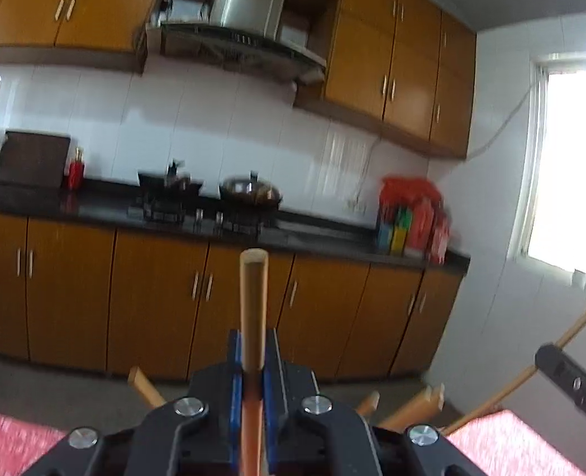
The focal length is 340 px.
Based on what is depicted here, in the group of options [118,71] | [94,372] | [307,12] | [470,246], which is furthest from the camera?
[470,246]

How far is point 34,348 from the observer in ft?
3.695

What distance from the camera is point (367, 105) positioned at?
170.9 centimetres

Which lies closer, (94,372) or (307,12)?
(94,372)

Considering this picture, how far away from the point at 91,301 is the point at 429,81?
2140 mm

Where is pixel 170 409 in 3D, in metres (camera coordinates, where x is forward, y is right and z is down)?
(0.070, -0.028, 0.040)

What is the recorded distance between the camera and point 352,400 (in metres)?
1.677

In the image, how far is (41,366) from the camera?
3.901 ft

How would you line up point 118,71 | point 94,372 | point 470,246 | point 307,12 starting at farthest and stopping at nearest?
point 470,246 → point 307,12 → point 118,71 → point 94,372

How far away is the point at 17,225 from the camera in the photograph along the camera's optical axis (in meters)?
1.017

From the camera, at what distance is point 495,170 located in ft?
6.015

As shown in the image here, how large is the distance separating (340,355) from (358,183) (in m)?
1.090

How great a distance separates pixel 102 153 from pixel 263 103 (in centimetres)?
94.2

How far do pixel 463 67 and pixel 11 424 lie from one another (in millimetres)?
2655

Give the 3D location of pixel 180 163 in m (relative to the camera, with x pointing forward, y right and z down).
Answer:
(1.467, -0.499, -0.342)

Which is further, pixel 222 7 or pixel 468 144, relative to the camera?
pixel 468 144

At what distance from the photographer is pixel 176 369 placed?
4.616ft

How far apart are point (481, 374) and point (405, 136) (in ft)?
4.849

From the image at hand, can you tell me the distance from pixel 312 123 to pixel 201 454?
2085mm

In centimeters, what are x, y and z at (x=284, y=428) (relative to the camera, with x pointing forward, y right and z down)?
(7.2, -0.1, 4.5)

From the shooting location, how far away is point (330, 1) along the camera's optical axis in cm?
158.6

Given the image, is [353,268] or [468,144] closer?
[353,268]

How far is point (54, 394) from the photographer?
1.068 m
